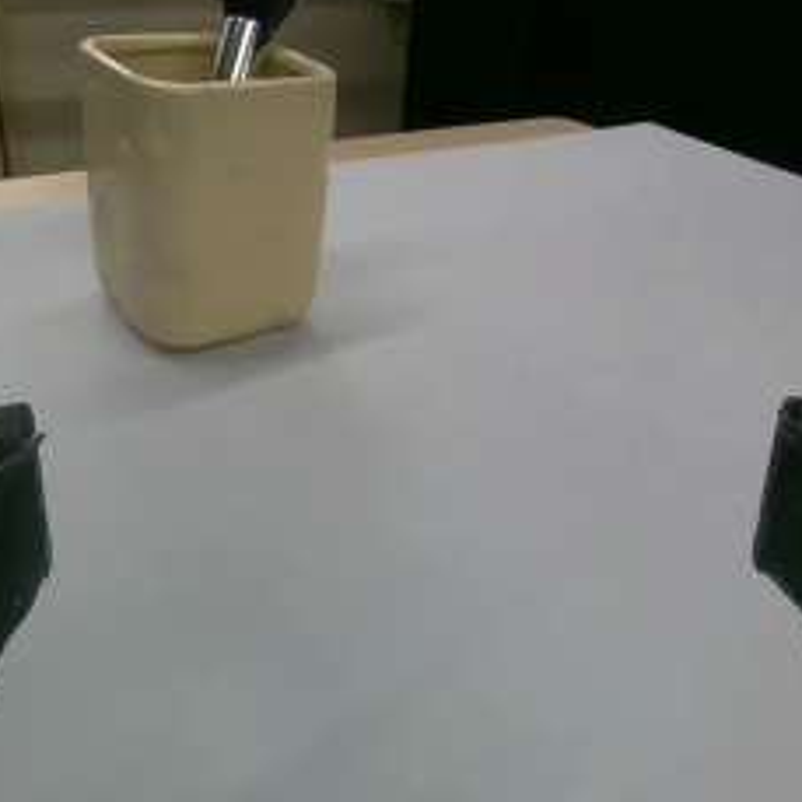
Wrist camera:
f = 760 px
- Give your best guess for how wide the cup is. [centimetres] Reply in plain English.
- From the image, the width of the cup is estimated at 9.5 centimeters.
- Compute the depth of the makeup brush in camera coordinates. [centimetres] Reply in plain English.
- The camera sees the makeup brush at a depth of 30.8 centimeters.
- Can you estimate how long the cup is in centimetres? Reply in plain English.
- Taking its longest dimension, the cup measures about 13.5 centimeters.
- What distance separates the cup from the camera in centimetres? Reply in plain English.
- The distance from the camera to the cup comes out to 26.4 centimeters.
